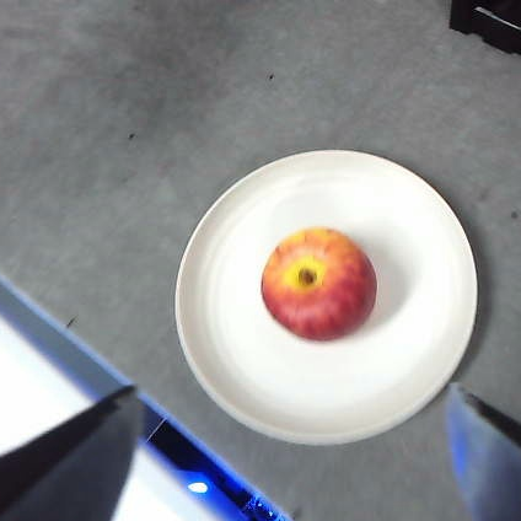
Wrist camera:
Between the apple and the plate located at <296, 390>, the tinier object in reality is the apple.
The apple is the target; the vertical direction the plate located at <296, 390> needs to travel in the image is up.
